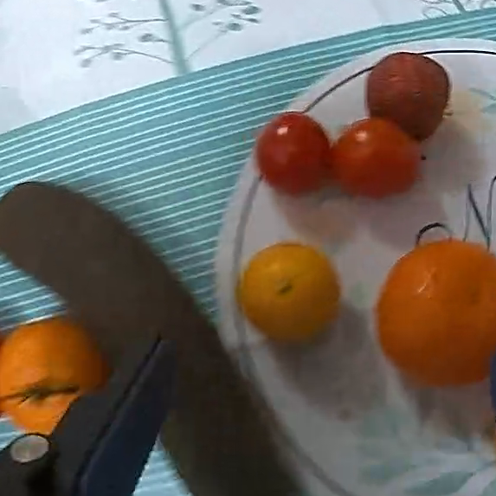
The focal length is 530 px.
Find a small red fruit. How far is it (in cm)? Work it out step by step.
Position in the image: (293, 145)
Edges: (293, 112), (293, 194)
Apparent size = 194 - 112 = 82 px
Real size ≈ 2.8 cm
Depth = focal length × real size / apparent size = 530 × 2.8 / 82 = 18.1 cm
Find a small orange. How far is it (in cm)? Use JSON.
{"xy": [48, 363], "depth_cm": 13.2}
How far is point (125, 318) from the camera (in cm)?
14.3
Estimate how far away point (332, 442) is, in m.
0.161
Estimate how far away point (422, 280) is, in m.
0.148
